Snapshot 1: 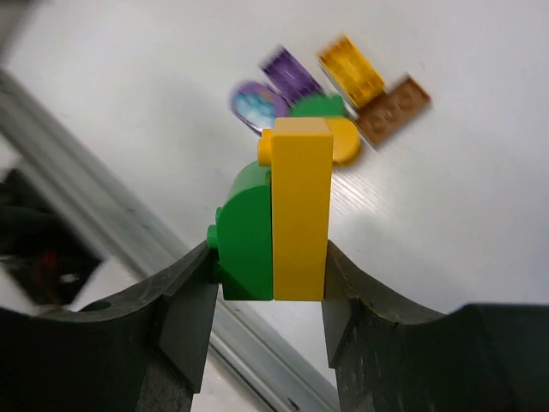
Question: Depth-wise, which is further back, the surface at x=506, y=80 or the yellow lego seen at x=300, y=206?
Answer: the surface at x=506, y=80

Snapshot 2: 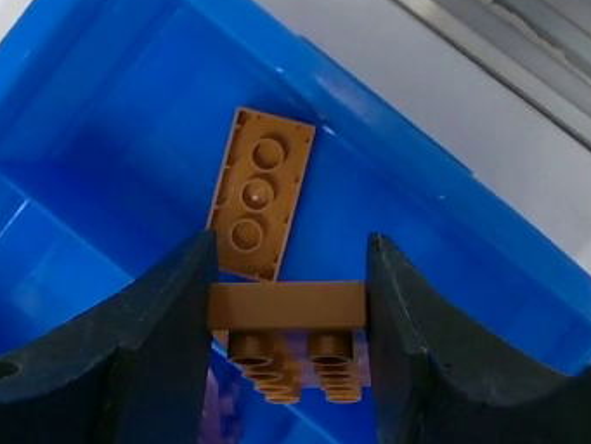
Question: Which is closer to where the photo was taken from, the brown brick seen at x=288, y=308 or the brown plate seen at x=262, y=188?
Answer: the brown brick

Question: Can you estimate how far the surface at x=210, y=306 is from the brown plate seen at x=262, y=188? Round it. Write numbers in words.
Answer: five inches

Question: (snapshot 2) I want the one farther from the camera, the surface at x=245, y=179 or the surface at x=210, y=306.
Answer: the surface at x=245, y=179

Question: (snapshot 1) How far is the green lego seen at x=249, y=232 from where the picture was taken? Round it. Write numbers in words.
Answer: five inches

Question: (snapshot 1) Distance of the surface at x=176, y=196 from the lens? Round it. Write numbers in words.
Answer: fifteen inches

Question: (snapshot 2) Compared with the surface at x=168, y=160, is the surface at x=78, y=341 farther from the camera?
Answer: no

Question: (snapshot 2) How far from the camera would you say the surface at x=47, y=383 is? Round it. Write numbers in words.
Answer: three inches

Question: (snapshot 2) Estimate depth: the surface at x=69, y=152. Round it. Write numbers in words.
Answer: eleven inches

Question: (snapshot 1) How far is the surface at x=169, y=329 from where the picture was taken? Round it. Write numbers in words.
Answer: three inches

